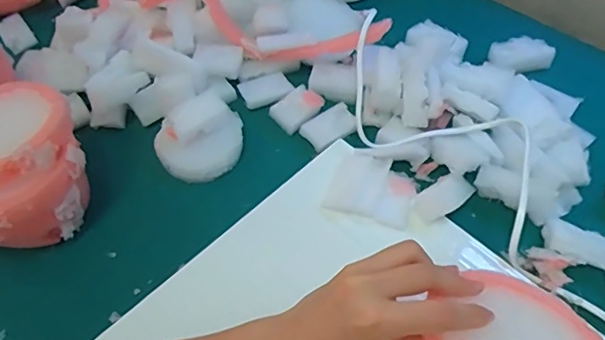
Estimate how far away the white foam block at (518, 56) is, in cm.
52.1
